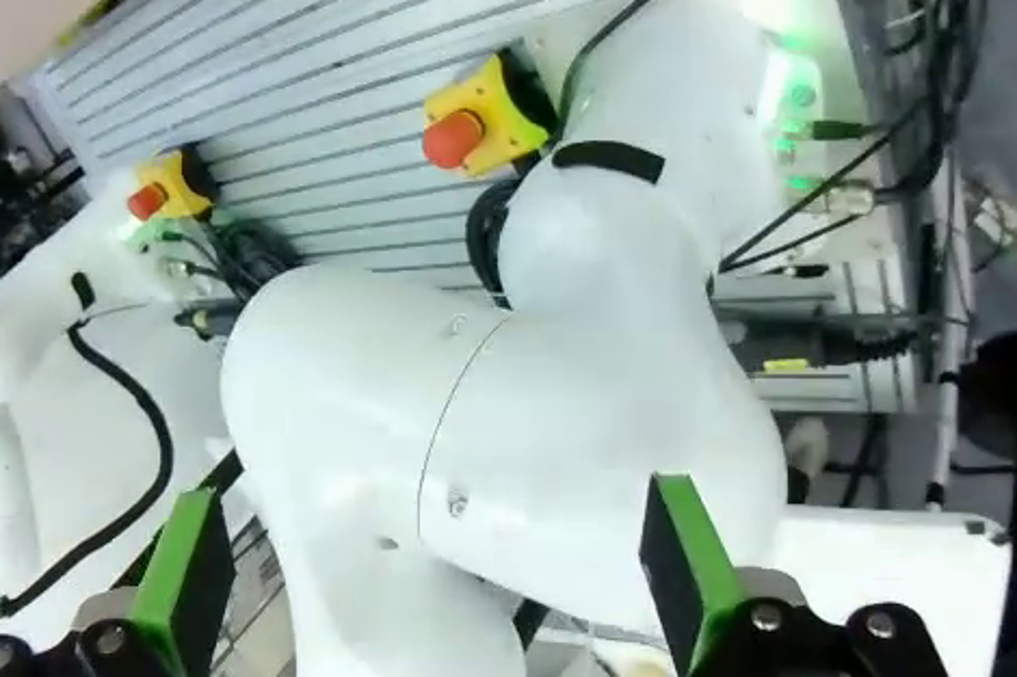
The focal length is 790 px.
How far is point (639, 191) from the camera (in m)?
0.363
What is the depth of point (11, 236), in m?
3.041
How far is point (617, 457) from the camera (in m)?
0.277
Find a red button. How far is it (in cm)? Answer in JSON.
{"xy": [451, 137], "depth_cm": 59.1}
